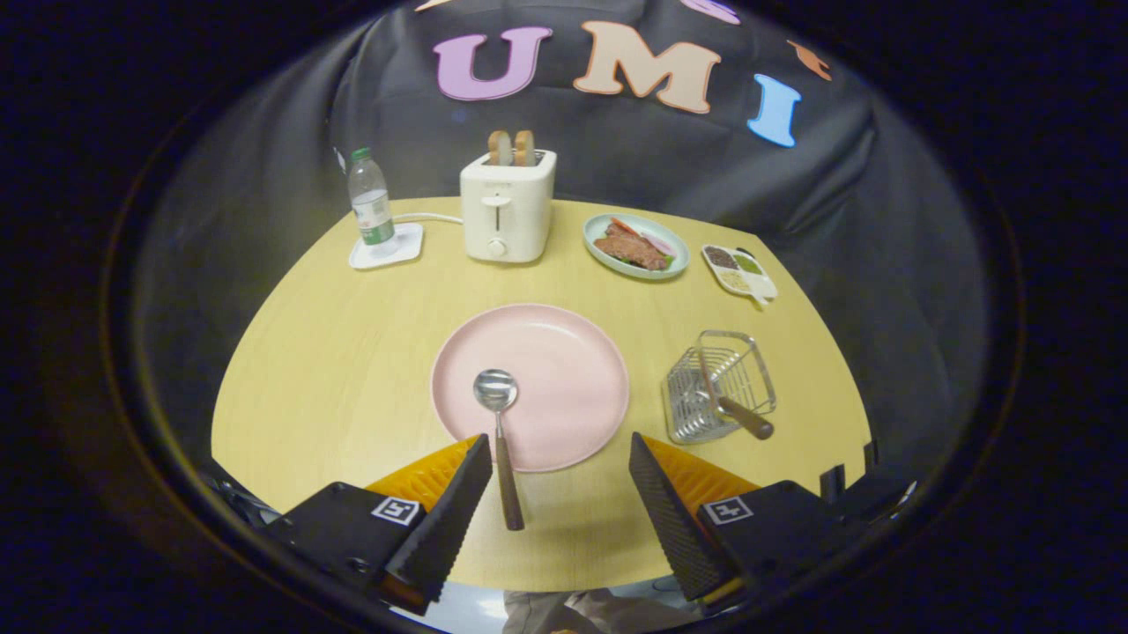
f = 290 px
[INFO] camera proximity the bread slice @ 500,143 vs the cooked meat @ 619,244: the bread slice
